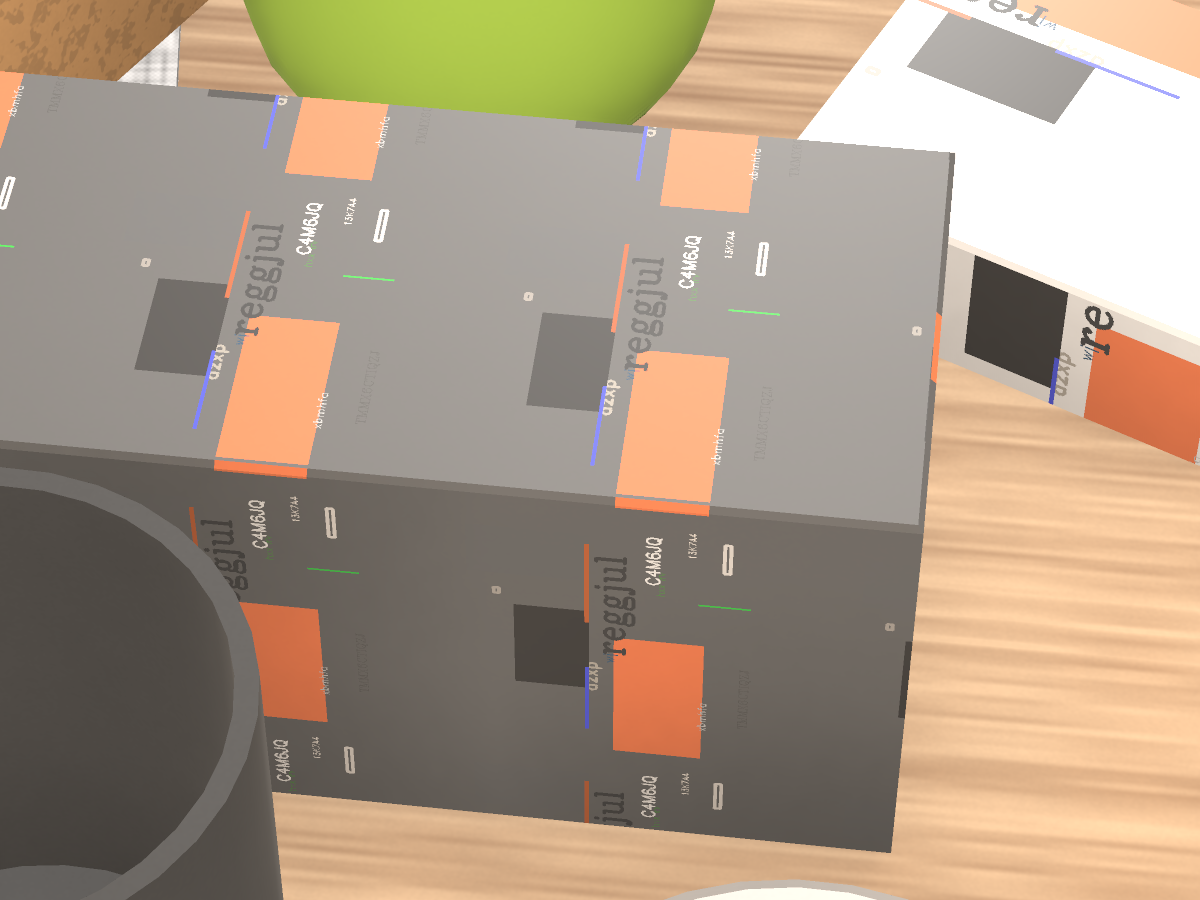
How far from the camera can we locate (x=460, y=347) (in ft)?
1.688

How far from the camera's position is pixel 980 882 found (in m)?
0.549

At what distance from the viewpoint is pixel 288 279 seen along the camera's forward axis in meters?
0.523

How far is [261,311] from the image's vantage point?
20.43 inches

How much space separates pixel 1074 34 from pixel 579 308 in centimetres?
14.0

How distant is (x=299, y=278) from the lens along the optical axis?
52.3 centimetres

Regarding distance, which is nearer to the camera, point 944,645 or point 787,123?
point 944,645

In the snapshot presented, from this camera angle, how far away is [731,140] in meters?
0.540

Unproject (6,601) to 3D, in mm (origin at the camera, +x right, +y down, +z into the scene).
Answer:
(-77, 20, 498)

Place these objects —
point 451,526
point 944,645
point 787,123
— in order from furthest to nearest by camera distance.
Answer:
1. point 787,123
2. point 944,645
3. point 451,526

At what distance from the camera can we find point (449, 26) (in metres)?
0.591

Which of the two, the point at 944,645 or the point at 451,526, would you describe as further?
the point at 944,645

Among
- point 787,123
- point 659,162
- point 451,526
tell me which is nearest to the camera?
point 451,526

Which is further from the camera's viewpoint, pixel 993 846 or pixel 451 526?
pixel 993 846

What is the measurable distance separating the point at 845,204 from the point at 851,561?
58 millimetres

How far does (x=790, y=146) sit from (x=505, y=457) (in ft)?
0.228

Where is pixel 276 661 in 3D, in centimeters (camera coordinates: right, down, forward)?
(-4.5, 2.9, 53.1)

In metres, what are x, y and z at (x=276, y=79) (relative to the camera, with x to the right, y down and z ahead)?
(-0.055, -0.063, 0.657)

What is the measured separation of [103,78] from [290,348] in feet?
0.489

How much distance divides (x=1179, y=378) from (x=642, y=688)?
4.40 inches

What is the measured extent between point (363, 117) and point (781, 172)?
5.9cm

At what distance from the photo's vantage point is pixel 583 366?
0.512m

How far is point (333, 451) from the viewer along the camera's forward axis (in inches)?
19.79
